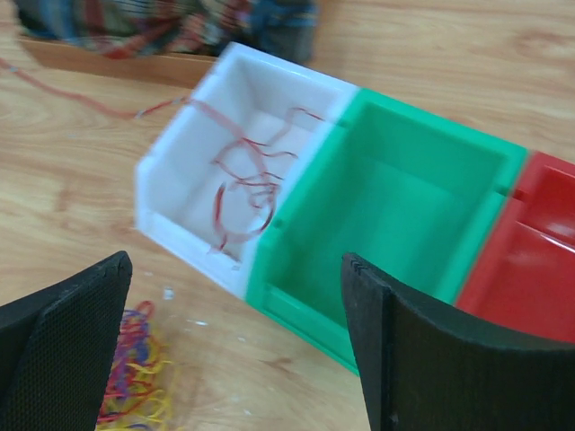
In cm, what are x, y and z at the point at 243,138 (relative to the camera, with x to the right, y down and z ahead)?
(-4.5, -7.7, 38.3)

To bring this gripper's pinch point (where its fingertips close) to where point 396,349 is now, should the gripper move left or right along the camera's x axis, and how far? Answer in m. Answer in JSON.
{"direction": "right", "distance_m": 0.046}

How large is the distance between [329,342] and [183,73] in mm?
305

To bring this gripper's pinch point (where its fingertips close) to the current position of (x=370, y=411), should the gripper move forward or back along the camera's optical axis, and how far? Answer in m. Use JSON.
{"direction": "back", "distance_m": 0.031}

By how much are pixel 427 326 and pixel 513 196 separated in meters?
0.212

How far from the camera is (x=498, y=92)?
1.211 feet

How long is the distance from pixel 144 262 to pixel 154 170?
0.099m

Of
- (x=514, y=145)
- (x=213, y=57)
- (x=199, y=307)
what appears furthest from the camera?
(x=213, y=57)

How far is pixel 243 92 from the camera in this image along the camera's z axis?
14.35 inches

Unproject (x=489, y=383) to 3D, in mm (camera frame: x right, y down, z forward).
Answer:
(30, 25, 61)

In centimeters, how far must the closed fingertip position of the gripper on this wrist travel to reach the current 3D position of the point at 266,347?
18.8

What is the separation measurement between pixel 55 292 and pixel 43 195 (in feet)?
1.217

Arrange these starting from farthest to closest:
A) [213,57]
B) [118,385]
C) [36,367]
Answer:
[213,57]
[118,385]
[36,367]

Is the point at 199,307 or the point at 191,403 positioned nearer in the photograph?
the point at 191,403

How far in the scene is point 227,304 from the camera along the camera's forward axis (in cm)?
33.0

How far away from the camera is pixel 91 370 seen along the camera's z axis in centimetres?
10.8

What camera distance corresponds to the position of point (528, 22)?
0.393 m

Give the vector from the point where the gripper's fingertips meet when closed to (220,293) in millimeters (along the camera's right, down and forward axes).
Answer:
(-39, 49, 186)

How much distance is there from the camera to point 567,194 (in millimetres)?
265

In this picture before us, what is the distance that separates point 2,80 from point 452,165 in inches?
21.80

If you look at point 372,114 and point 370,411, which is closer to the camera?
point 370,411

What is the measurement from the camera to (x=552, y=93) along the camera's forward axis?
0.362 m

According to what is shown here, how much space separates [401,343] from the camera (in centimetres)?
9.4

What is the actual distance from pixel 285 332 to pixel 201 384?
0.263 feet

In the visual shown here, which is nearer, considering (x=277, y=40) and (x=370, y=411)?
(x=370, y=411)

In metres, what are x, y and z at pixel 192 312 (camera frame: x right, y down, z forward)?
(-0.083, 0.084, 0.331)

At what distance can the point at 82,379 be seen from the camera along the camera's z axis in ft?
0.334
